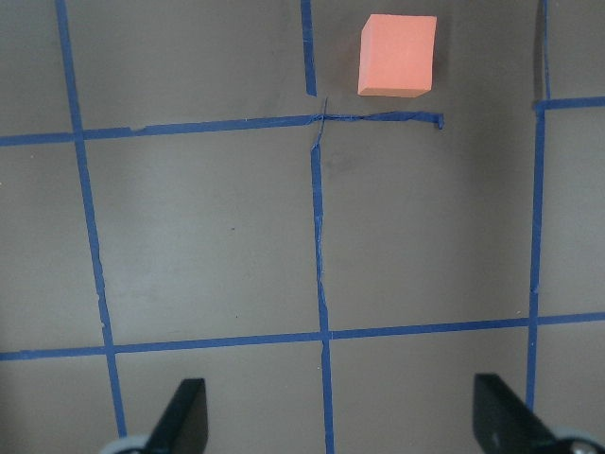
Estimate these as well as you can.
Q: From the jaws, how far left or right is the orange block (centimeters)?
A: 6.9 to the right
Q: Along the direction of approach, how far does the orange block lie ahead of the tips (centimeters)? Number only.
A: 25.2
